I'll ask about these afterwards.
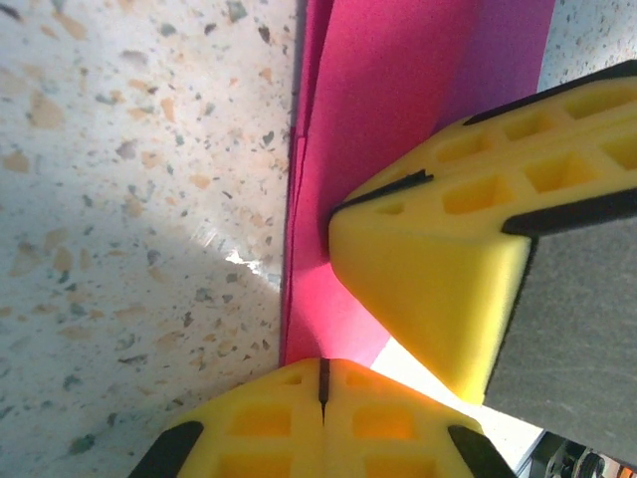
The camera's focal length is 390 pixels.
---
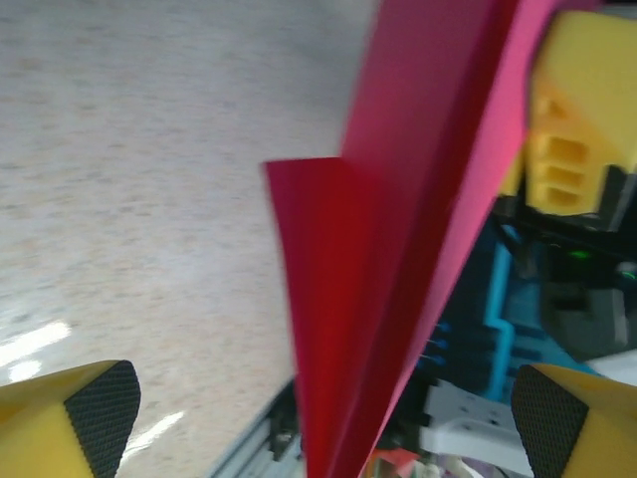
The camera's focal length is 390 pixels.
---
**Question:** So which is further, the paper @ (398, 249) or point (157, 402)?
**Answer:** Point (157, 402) is deeper.

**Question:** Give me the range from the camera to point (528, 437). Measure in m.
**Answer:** 0.087 meters.

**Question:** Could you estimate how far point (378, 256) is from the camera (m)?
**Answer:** About 0.085 meters from the camera.

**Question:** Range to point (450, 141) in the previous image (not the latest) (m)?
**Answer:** 0.083 meters, roughly.

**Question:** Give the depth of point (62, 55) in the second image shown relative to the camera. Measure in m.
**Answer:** Depth: 0.170 meters.

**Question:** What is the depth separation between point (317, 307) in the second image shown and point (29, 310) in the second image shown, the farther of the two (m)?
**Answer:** About 0.078 meters.

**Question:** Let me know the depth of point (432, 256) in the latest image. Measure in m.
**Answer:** The depth is 0.077 meters.

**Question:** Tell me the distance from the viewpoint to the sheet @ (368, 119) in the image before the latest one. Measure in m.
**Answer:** I'd estimate 0.079 meters.

